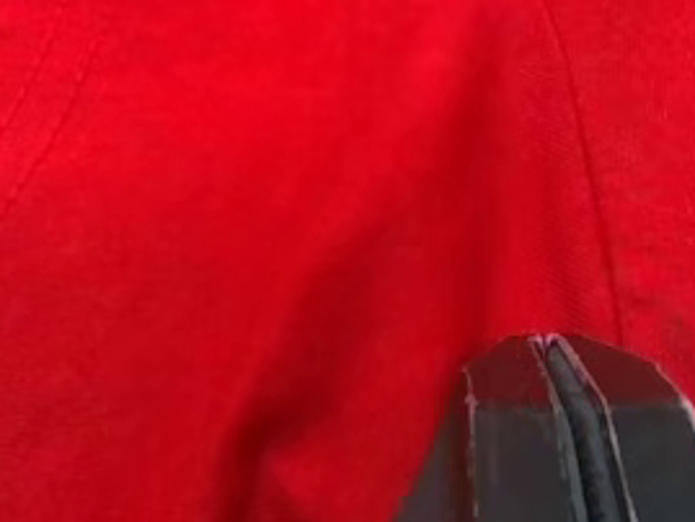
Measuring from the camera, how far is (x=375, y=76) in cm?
11.6

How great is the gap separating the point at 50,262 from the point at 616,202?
0.058 meters

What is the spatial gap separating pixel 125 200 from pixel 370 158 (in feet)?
0.086

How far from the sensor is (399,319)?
100 millimetres

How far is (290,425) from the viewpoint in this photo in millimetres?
94

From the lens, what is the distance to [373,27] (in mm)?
120

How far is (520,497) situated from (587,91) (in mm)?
60

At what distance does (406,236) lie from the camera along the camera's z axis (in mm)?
104

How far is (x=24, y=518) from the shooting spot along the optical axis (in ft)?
0.294

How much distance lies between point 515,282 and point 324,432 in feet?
0.081

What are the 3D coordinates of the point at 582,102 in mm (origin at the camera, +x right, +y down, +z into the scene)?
(26, -18, 110)

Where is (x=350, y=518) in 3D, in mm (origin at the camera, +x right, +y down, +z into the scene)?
(0, 22, 87)

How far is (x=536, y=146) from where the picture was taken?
0.108m

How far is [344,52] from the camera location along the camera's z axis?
0.119 m

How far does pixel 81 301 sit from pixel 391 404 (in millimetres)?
32

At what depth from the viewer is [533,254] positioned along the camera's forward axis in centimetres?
10.3

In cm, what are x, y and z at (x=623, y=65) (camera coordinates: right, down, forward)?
(3.1, -2.2, 11.2)
